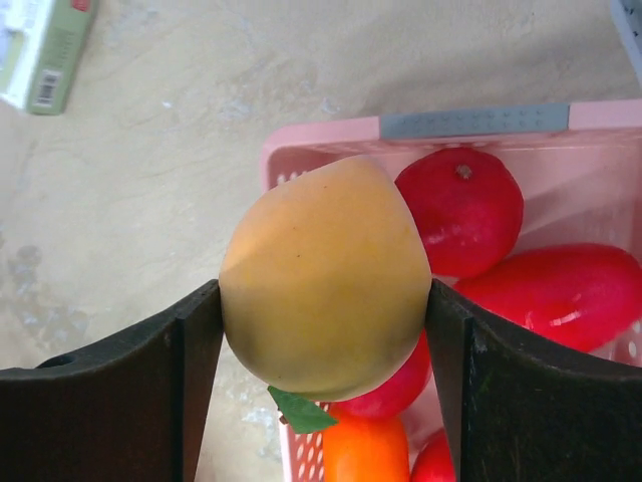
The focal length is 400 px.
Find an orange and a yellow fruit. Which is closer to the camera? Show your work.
Orange: at (364, 449), depth ≈ 25.1 cm
Yellow fruit: at (326, 278), depth ≈ 12.2 cm
Compare the depths: 12.2 < 25.1
Closer to the camera: yellow fruit
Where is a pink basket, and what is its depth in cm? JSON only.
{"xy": [572, 155], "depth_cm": 23.3}
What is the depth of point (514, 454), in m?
0.078
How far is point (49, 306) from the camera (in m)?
0.413
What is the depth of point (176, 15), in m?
0.297
